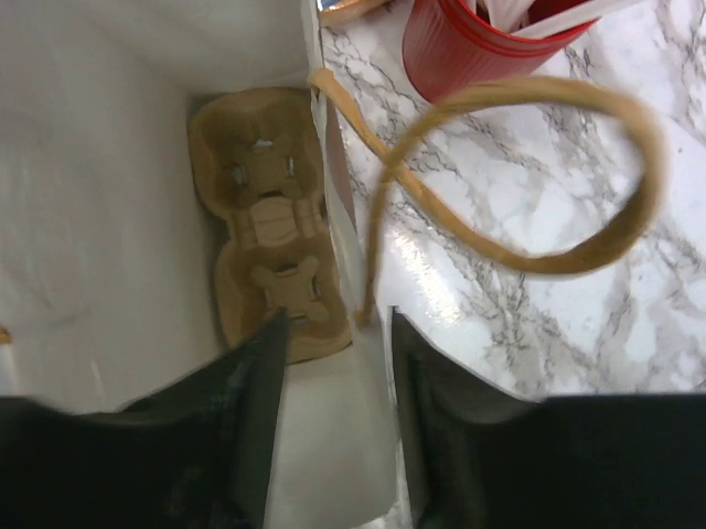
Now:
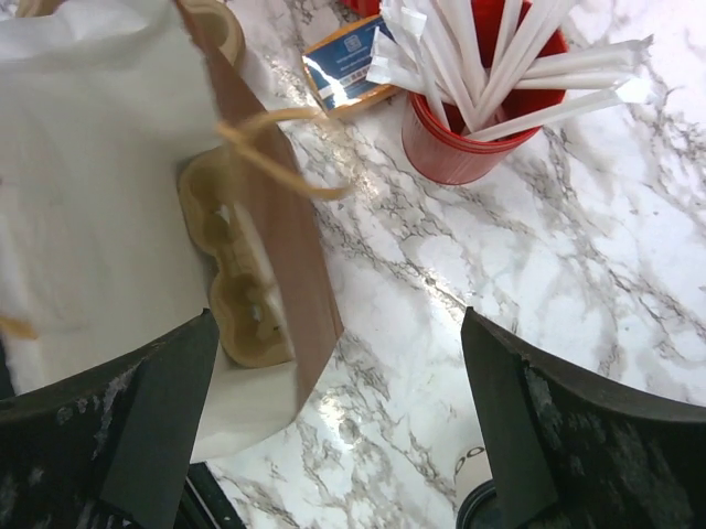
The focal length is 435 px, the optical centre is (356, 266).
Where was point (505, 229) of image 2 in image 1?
[517, 165]
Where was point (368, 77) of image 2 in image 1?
out of view
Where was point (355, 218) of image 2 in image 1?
[346, 149]
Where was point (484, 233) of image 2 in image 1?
[493, 169]
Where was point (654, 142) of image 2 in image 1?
[685, 69]
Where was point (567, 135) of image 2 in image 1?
[591, 57]
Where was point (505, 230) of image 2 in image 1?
[517, 167]
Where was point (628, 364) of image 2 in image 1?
[639, 315]
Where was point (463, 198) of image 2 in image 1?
[471, 128]
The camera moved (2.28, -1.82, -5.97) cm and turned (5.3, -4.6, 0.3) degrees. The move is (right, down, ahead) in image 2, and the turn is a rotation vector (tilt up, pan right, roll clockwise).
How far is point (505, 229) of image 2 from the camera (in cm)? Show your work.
In image 1: (517, 165)
Lens distortion: small
Without the rotation = (517, 165) rotated by (-5.3, 4.6, -0.3) degrees = (554, 203)
Disparity in x = 554 - 505 = 49 px
Pixels from centre = 554 - 356 = 198 px
Depth = (focal length * move right - pixels from centre * move ahead) / disparity = (435 * 2.28 - 198 * (-5.97)) / 49 = (991.8 - (-1182.06)) / 49 = 2173.86 / 49 = 44.4 cm
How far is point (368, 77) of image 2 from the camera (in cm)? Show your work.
In image 1: out of view, so can't triangulate
Depth ≈ 24.9 cm
